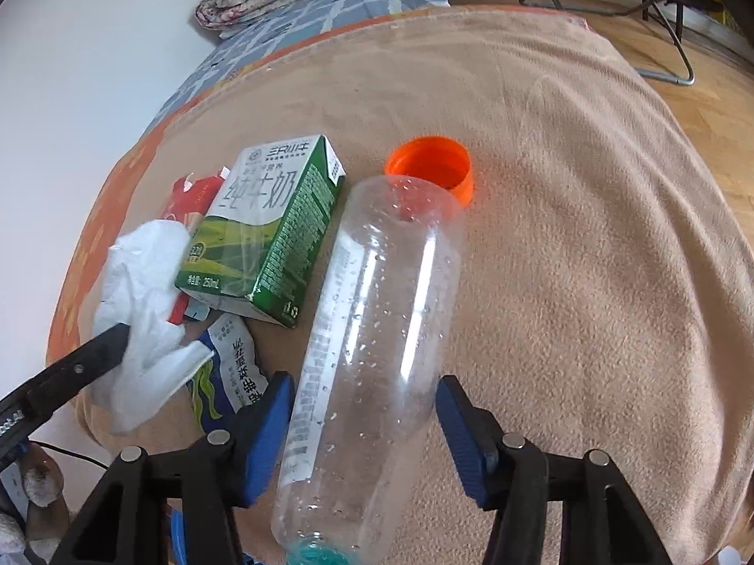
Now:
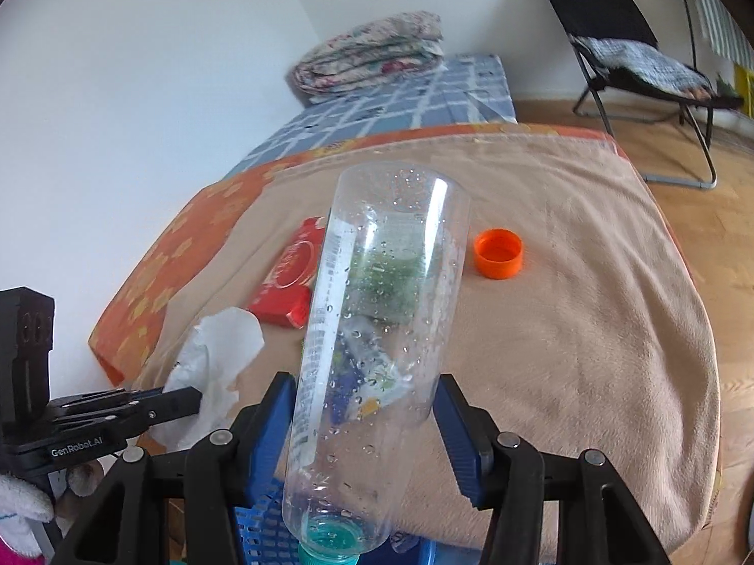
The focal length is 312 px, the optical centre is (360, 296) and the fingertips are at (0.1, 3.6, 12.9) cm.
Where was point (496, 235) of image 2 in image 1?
[426, 147]
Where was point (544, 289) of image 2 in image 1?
[518, 232]
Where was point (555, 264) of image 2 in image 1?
[530, 185]
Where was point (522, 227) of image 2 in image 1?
[467, 129]
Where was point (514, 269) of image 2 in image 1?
[462, 201]
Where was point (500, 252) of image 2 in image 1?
[437, 175]
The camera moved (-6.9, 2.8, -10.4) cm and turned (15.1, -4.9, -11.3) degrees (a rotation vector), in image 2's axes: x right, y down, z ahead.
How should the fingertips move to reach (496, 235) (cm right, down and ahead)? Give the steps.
Same point in image 1: (426, 147)
Lens distortion: too large to triangulate
Estimated depth: about 27.3 cm
Right of the camera: about 12.9 cm
Down from the camera: about -5.8 cm
Offset = (right, down, depth) - fingertips = (12.9, -5.8, 27.3) - (0.1, 3.6, 12.9) = (12.8, -9.4, 14.4) cm
Between the fingers? no
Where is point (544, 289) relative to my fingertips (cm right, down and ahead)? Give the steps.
Same point in image 1: (518, 232)
Lens distortion: significant, but it mostly cancels in the depth
Without the rotation = (518, 232) rotated by (-15.1, 4.9, 11.3) degrees = (554, 350)
Parallax in y = 350 - 289 = 61 px
Pixels from centre = 350 - 296 = 54 px
Depth = (focal length * move down - pixels from centre * move ahead) / parallax = (312 * 2.8 - 54 * (-10.4)) / 61 = (873.6 - (-561.6)) / 61 = 1435.2 / 61 = 23.5 cm
Right of the camera: about 15.8 cm
Down from the camera: about -0.6 cm
Offset = (right, down, depth) - fingertips = (15.8, -0.6, 23.5) - (0.1, 3.6, 12.9) = (15.7, -4.2, 10.6) cm
Between the fingers? no
